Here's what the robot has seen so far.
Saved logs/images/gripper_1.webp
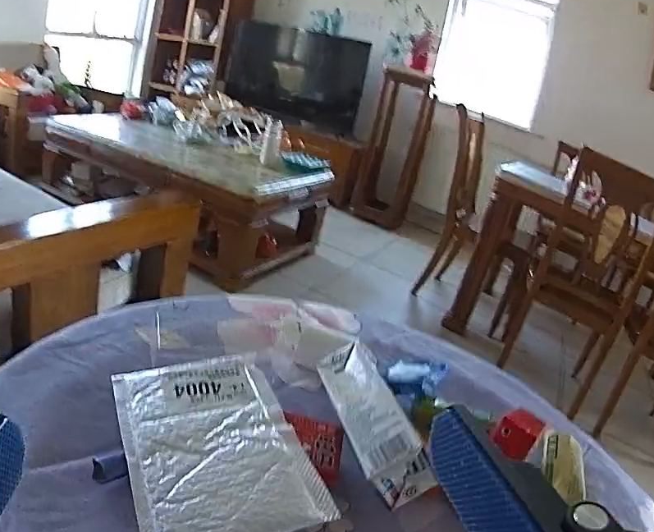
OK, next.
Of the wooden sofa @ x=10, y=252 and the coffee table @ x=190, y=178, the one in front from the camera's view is the wooden sofa.
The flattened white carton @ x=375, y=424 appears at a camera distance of 0.31m.
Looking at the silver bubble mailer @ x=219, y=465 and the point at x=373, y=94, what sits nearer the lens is the silver bubble mailer @ x=219, y=465.
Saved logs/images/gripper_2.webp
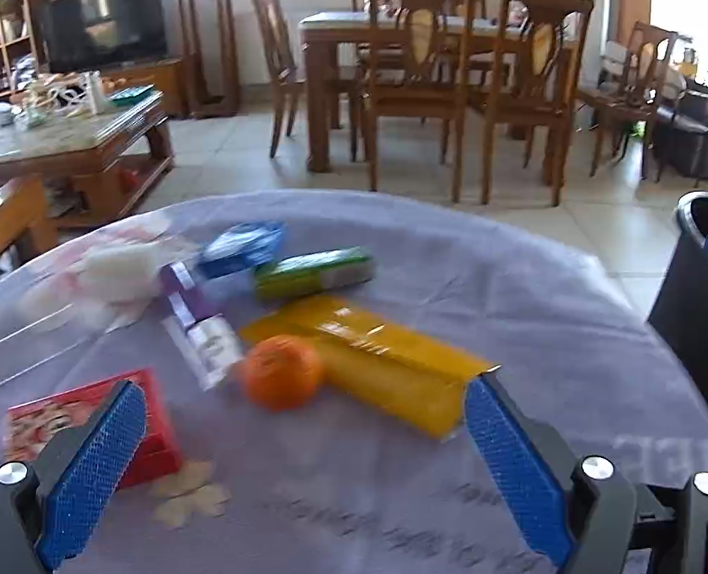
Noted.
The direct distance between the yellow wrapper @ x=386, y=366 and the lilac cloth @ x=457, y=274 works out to 0.12m.
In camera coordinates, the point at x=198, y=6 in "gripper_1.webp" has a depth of 3.95m.
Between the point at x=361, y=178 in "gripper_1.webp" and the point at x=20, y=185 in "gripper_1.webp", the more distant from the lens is the point at x=361, y=178 in "gripper_1.webp".
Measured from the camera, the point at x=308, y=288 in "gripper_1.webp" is 2.33m away.
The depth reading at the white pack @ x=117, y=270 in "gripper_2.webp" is 0.26m.
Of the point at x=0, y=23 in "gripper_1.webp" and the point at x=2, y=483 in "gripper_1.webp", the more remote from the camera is the point at x=0, y=23 in "gripper_1.webp".
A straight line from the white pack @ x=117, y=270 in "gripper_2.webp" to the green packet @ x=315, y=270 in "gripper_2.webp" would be 0.14m long.
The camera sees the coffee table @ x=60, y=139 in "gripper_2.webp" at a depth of 1.50m.
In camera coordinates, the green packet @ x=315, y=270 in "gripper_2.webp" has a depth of 0.29m.
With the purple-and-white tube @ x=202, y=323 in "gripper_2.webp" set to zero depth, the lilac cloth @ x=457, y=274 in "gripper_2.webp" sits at 0.07m.
